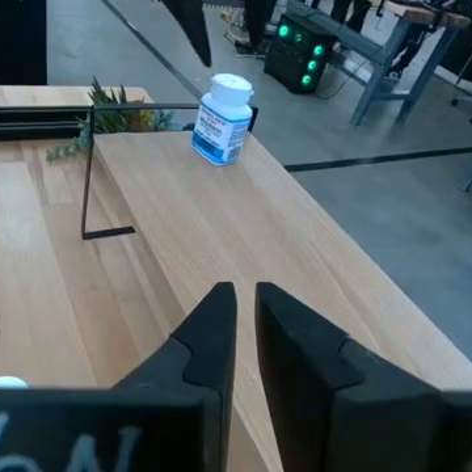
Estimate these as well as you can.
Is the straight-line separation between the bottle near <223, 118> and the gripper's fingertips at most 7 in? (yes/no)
No.
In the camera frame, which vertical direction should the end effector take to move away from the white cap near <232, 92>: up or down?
Down.
